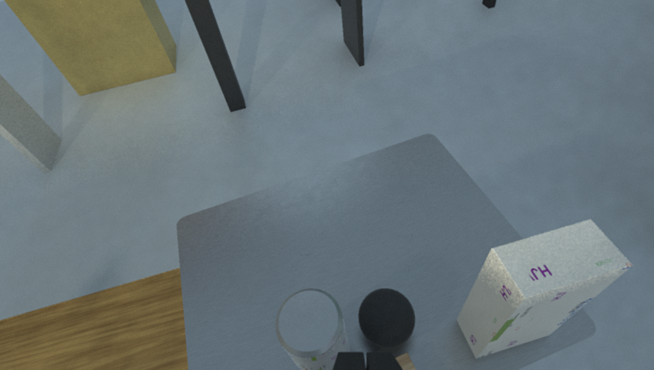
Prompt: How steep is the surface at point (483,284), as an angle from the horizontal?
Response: 90°.

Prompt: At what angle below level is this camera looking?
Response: 50°.

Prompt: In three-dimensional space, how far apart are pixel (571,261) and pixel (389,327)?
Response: 19.0 cm.

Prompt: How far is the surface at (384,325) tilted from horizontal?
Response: 35°.

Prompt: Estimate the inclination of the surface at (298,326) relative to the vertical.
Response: 90°.

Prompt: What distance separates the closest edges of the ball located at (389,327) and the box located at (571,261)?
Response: 5.5 cm.

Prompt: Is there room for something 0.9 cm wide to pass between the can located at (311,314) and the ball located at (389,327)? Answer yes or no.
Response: Yes.

